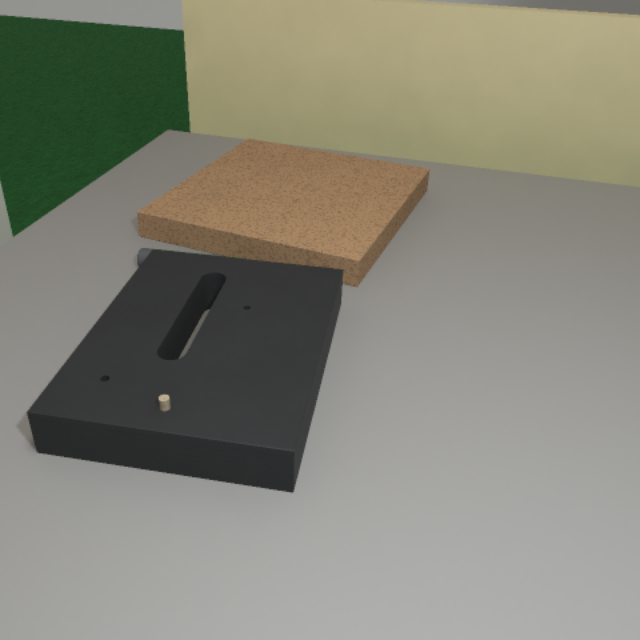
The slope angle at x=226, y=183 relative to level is 0 degrees.
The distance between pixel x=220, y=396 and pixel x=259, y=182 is 320 millimeters.
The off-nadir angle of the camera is 57 degrees.
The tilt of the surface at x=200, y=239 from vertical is 0 degrees.
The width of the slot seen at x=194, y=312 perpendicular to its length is 18 millimeters.
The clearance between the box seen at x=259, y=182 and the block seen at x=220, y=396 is 28 millimeters.
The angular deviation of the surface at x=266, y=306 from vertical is 90 degrees.
